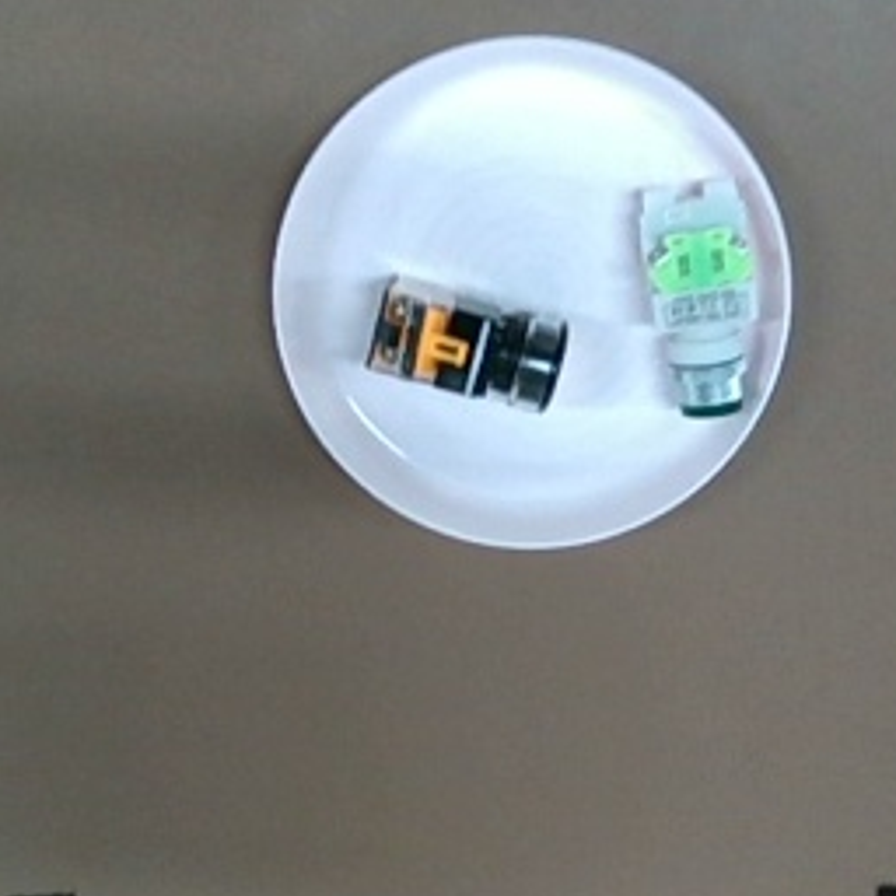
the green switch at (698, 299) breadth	3.6 cm
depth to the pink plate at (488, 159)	47.7 cm
